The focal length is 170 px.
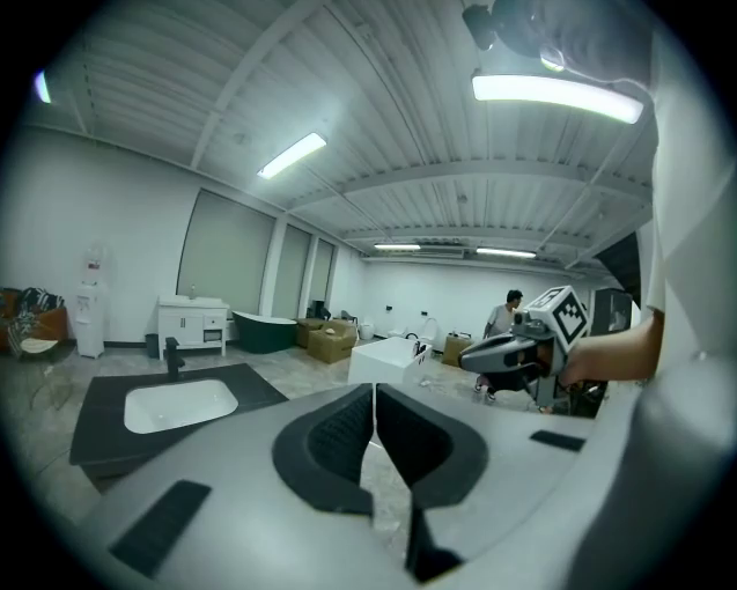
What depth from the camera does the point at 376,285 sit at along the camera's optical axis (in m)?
5.604

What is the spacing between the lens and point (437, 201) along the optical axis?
2482 millimetres

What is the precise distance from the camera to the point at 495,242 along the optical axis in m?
3.275

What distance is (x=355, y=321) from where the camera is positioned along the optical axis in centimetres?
504.8

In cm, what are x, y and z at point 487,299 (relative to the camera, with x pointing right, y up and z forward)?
(301.7, -10.3, 392.5)

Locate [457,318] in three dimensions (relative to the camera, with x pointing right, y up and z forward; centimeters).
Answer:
(233.3, -62.4, 426.6)

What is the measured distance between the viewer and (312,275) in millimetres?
4370

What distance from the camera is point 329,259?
4798 mm

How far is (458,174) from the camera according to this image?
61.31 inches

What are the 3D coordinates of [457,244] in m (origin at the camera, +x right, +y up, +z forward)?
(2.135, 1.212, 3.842)

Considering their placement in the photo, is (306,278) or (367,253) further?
(367,253)

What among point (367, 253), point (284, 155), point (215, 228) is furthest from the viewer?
point (367, 253)

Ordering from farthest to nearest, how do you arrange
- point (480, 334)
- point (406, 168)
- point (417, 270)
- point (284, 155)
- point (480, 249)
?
point (417, 270), point (480, 334), point (480, 249), point (406, 168), point (284, 155)

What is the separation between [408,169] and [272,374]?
3.249 metres

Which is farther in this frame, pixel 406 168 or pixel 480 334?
pixel 480 334

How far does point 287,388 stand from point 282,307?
2.204 metres

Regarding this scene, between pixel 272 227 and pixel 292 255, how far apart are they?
0.760 metres

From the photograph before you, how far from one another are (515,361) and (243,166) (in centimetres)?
349.5

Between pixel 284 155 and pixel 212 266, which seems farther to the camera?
pixel 212 266

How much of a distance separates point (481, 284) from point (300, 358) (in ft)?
14.777

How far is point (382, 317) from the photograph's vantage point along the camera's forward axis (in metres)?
5.393

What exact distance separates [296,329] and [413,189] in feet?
10.871

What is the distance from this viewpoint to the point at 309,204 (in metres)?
2.858
